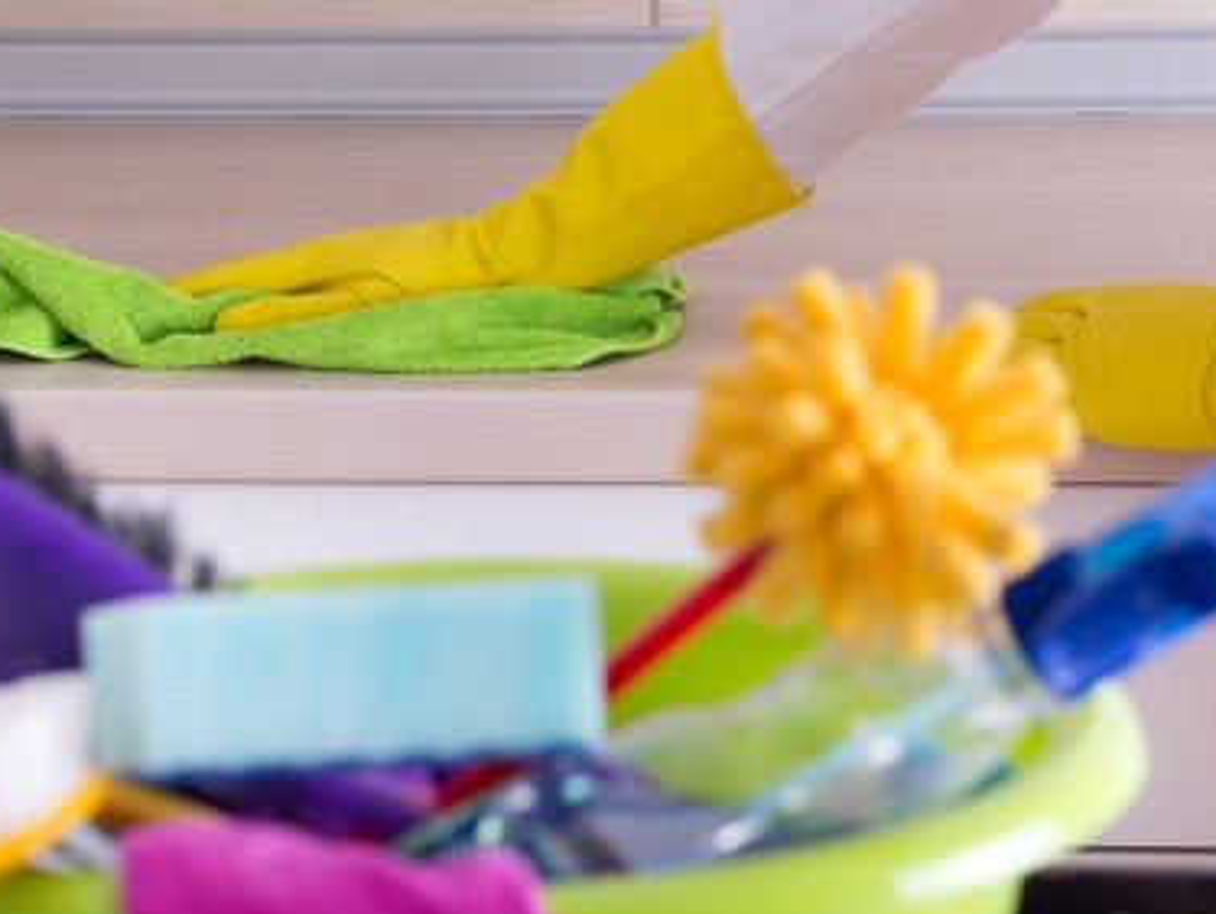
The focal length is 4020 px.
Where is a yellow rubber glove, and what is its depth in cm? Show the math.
Pixel: (554, 219)
Opposite edges: (222, 317), (755, 141)
Size in the image = √((755 - 222)² + (317 - 141)²) = 561 px
Physical size ≈ 26.7 cm
Distance from the camera = focal length · physical size / size in the image = 4020 · 26.7 / 561 = 191.3 cm
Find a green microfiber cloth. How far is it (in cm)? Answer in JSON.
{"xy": [180, 326], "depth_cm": 187.0}
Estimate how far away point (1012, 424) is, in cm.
77.7
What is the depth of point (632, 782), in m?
0.83
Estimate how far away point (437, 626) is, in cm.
77.5
